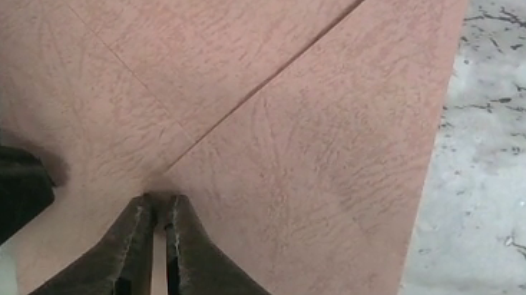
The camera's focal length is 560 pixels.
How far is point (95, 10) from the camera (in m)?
0.133
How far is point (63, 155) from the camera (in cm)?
14.9
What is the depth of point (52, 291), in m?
0.085
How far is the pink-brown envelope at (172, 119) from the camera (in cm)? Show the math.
Actual span ≈ 11.0 cm
Endpoints: (0, 115), (436, 126)
Span in the image = sqrt((436 - 0)^2 + (126 - 115)^2) = 436 px
Depth = focal length * actual span / span in the image = 560 * 11.0 / 436 = 14.1 cm
